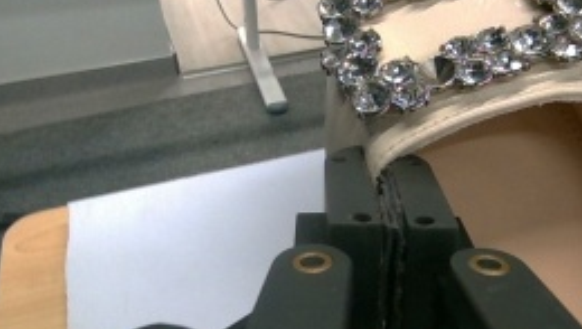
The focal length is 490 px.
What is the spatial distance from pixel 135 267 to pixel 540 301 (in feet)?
1.065

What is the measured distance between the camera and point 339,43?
0.415 feet

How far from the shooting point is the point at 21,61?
1501 millimetres

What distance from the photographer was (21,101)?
61.50 inches

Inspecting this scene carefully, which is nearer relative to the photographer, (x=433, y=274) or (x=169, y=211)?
(x=433, y=274)

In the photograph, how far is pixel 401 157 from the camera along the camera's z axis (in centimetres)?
11.1

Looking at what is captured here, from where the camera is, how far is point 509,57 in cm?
11.0

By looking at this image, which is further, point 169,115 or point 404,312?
point 169,115

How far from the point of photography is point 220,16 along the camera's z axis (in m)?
1.960

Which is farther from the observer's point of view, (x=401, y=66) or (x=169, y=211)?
(x=169, y=211)

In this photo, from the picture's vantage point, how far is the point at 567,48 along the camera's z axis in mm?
112

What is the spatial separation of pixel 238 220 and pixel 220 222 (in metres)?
0.014

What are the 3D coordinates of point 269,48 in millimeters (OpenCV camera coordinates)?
(-71, -419, 1807)

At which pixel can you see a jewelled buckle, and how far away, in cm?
(460,16), 12.6 cm

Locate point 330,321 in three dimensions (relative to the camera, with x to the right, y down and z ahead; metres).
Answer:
(0.005, 0.021, 0.063)

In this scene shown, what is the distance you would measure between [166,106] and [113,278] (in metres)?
1.262

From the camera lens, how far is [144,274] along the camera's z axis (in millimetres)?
344

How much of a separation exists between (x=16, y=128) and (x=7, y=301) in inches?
50.31
